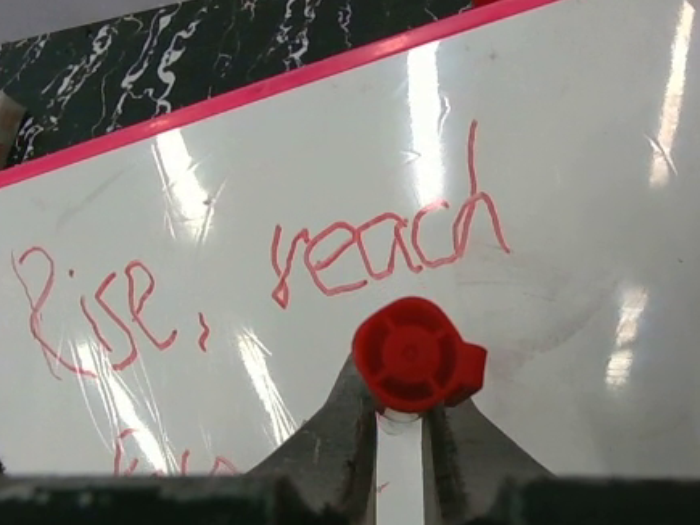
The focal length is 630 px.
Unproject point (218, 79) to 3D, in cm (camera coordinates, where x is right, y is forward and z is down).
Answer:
(-11.4, 57.3, -15.9)

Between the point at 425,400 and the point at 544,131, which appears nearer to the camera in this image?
the point at 425,400

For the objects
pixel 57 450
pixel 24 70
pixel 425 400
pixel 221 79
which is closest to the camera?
pixel 425 400

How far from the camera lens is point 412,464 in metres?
0.228

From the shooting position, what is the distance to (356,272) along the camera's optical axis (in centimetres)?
23.1

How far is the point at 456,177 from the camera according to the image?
0.218 m

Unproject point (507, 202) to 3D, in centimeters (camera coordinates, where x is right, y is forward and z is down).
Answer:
(5.4, 21.4, -2.1)

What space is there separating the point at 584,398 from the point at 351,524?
0.562 feet

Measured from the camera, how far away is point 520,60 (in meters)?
0.208

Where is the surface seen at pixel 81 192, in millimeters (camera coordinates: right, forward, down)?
(-104, 257, -27)

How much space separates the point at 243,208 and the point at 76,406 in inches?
4.34

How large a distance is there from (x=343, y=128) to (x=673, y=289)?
0.126 m

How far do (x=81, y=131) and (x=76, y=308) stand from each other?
1.328 feet

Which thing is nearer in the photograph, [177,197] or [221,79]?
[177,197]

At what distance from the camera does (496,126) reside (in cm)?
21.2

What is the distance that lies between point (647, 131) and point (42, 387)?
0.252m

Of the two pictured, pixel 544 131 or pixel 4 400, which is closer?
pixel 544 131

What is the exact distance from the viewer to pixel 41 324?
0.875ft

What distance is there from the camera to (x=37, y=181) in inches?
10.31

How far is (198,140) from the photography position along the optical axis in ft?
0.796

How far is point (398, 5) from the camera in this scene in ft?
1.727

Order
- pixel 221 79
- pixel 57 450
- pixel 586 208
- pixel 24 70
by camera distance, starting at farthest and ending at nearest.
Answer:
1. pixel 24 70
2. pixel 221 79
3. pixel 57 450
4. pixel 586 208

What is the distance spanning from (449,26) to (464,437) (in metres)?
0.162
